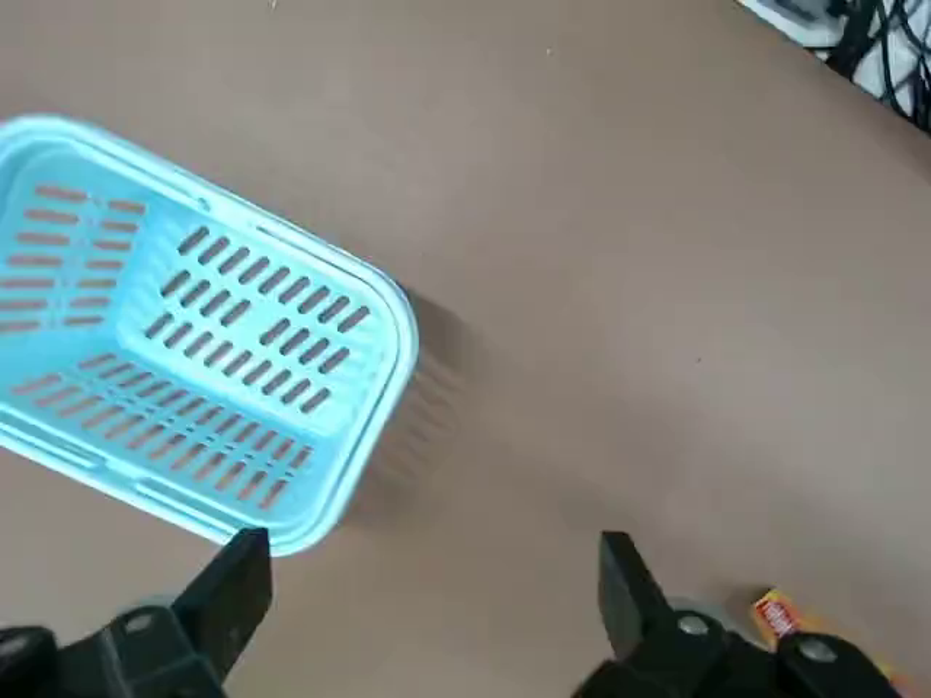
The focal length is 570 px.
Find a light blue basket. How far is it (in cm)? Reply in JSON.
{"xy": [208, 364], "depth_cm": 57.7}
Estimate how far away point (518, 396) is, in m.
0.584
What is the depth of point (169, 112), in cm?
53.5
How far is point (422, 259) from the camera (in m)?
0.560
